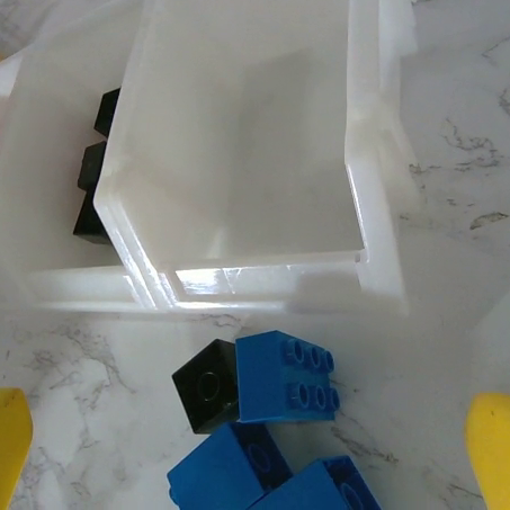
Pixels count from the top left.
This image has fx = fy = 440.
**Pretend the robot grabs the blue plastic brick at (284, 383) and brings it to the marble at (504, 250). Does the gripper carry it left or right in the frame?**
right

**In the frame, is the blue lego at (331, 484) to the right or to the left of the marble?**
left

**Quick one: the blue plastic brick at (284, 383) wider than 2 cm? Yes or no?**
Yes.

